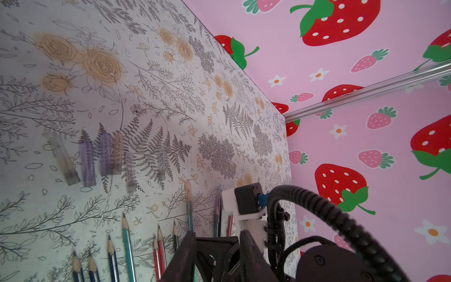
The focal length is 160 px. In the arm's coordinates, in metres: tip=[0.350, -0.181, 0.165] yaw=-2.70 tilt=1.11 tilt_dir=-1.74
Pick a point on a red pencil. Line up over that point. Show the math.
Red pencil: at (160, 234)
Where the gripper would land: (126, 222)
Offset right in the image ≈ 0.048 m
Offset up in the image ≈ -0.016 m
Image right, in the arm's axes = (cos(yaw), sin(yaw)) = (cos(-2.70), sin(-2.70)) = (-0.904, -0.427)
Image up, in the arm's axes = (-sin(yaw), cos(yaw)) = (0.427, -0.904)
Move = offset right × image right + offset up × image up = 0.048 × (-0.904, -0.427) + (-0.016) × (0.427, -0.904) = (-0.050, -0.006) m
Goal = tip + move = (0.350, -0.181) + (-0.050, -0.006) = (0.300, -0.187) m
Distance to move = √((-0.050)² + (-0.006)²) = 0.050 m
Already lined up (within 0.02 m)? 0.050 ≥ 0.02, so no
